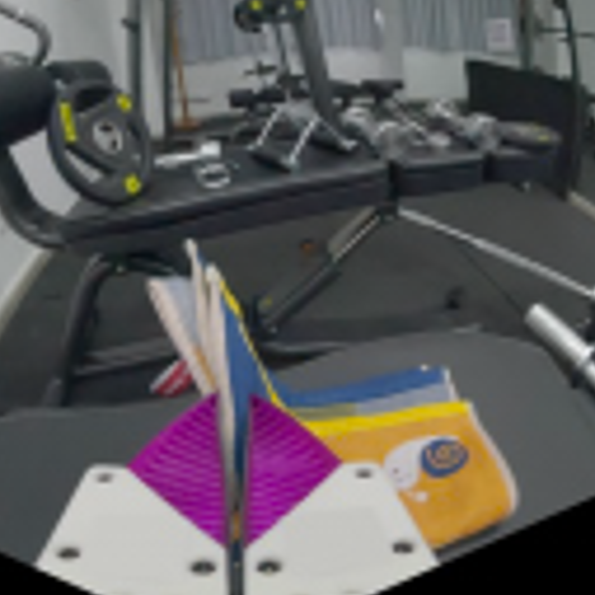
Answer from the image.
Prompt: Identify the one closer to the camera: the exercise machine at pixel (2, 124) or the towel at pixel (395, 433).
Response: The towel

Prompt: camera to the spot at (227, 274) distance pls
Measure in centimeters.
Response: 161.8 cm

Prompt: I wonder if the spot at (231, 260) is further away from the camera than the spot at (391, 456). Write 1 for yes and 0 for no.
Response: 1

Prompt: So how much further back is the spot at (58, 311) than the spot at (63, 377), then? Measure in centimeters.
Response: 41.0 cm

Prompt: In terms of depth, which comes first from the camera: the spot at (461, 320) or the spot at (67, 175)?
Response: The spot at (67, 175)

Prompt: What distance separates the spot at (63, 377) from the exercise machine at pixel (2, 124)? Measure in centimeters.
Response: 78.8 cm

